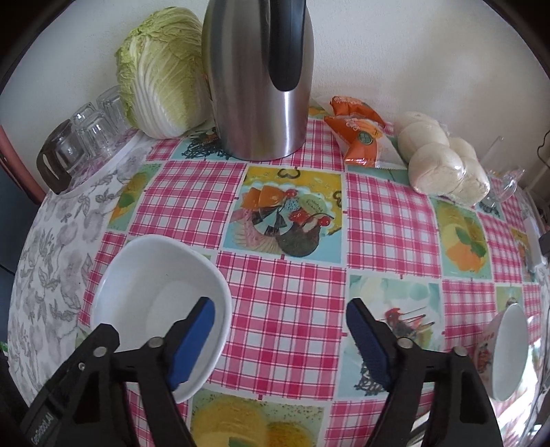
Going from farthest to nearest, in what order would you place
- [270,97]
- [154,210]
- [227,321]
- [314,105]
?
1. [314,105]
2. [154,210]
3. [270,97]
4. [227,321]

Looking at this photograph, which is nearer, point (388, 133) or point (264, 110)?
point (264, 110)

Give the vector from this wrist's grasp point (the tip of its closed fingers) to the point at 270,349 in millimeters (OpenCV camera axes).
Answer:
(-8, 54, 33)

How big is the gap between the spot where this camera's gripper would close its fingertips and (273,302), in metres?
0.054

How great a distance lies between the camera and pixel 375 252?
200 millimetres

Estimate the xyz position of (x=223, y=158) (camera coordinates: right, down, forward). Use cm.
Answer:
(-7.4, -11.2, 26.0)

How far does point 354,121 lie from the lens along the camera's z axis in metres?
0.235

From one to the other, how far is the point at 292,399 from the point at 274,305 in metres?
0.087

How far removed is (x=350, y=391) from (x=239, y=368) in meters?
0.099

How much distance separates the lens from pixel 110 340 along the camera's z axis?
0.088 meters

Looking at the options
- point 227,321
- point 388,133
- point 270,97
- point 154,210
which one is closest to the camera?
point 227,321

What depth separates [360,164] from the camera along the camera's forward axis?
0.230 metres

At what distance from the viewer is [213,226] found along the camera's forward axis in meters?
0.210

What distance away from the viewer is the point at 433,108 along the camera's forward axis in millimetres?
287

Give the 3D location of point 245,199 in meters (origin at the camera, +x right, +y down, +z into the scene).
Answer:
(-0.036, -0.046, 0.226)

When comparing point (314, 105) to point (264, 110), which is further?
point (314, 105)

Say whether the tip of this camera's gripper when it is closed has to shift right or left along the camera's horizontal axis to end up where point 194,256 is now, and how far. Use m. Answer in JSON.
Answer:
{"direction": "left", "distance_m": 0.057}

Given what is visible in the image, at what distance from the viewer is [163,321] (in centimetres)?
16.7

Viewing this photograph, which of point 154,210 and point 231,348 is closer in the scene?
point 231,348

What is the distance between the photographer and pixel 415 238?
207mm

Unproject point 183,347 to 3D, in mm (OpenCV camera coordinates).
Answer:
(-38, 42, 70)

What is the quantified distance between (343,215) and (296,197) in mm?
55

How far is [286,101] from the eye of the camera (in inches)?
7.61

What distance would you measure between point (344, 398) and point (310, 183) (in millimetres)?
226

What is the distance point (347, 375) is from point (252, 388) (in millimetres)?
82

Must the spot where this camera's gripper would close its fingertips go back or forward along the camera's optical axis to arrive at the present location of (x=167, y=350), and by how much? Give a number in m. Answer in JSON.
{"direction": "back", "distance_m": 0.063}

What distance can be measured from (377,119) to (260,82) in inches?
7.97
